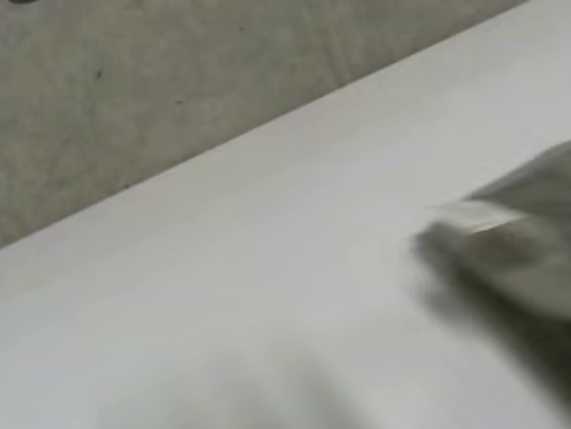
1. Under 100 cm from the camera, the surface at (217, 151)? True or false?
True.
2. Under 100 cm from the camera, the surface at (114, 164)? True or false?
True.
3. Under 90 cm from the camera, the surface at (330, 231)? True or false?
True.
